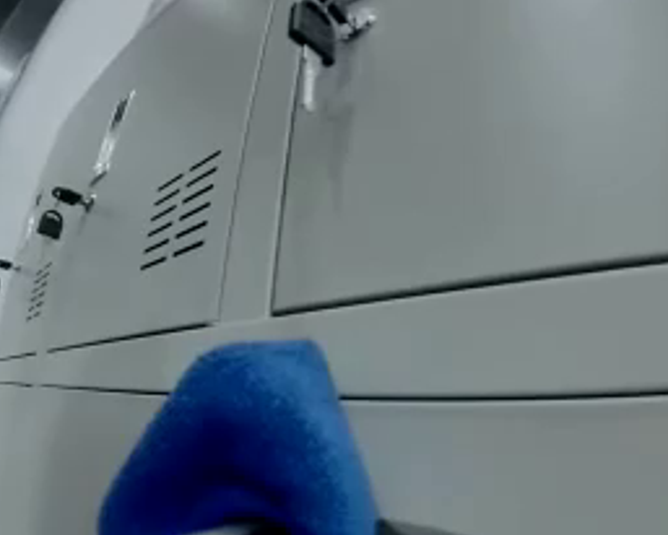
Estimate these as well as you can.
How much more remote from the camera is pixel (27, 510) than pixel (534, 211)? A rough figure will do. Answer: Close to 6 in.
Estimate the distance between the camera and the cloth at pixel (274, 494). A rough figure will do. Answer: About 3 in from the camera.
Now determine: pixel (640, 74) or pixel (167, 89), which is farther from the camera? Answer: It would be pixel (167, 89).
